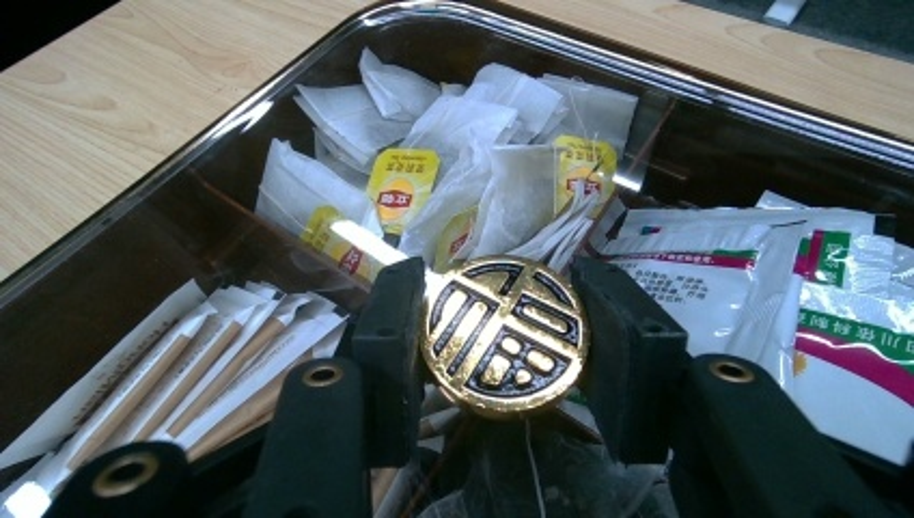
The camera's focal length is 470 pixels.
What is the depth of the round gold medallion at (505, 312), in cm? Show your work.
True size ~ 3.1 cm
Endpoints: (505, 257), (505, 413)
Size in pixels = 413 - 257 = 156 px
Distance = focal length * true size / size in pixels = 470 * 3.1 / 156 = 9.3 cm
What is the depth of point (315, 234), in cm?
16.0
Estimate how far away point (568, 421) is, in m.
0.100
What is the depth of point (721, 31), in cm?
26.9
